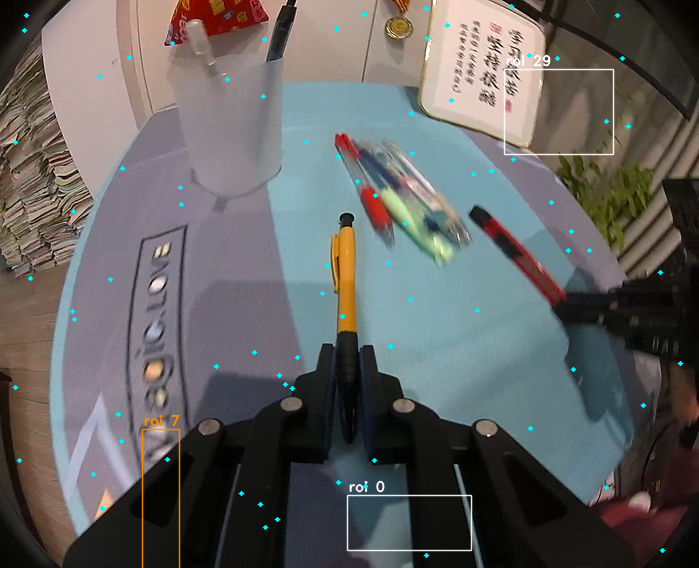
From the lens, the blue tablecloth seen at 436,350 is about 0.138 metres away.
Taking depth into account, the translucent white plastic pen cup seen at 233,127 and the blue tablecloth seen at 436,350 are 0.180 metres apart.
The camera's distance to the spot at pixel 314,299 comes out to 0.145 metres.
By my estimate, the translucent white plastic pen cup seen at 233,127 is 0.135 metres from the camera.
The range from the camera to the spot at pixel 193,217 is 0.166 metres.
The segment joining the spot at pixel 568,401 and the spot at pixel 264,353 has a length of 0.198 metres.
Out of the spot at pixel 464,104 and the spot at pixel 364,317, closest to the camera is the spot at pixel 364,317.
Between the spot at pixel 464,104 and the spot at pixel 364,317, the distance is 0.341 metres.
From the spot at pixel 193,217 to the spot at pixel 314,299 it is 0.111 metres.
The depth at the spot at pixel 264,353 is 0.126 metres.
